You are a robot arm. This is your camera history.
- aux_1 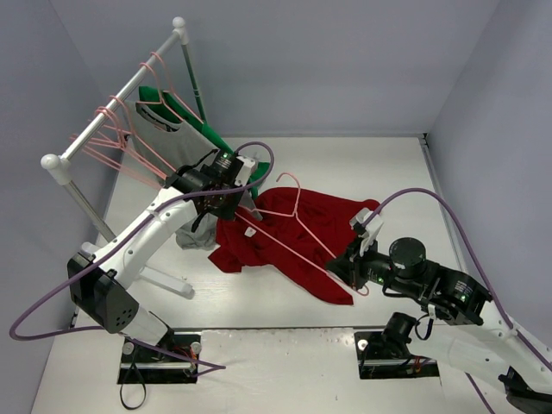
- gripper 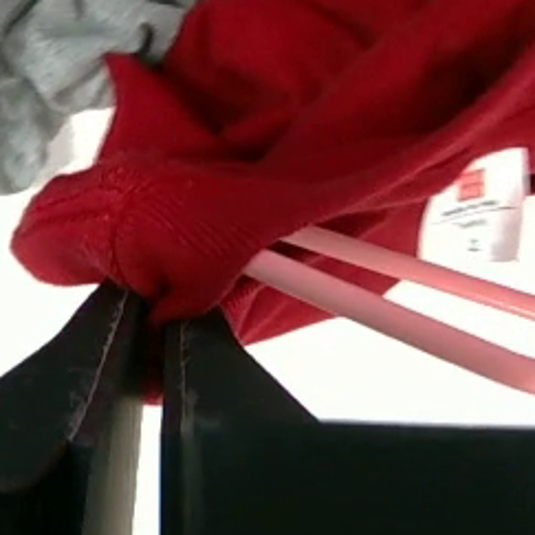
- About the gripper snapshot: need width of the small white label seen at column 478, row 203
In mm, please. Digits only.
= 19
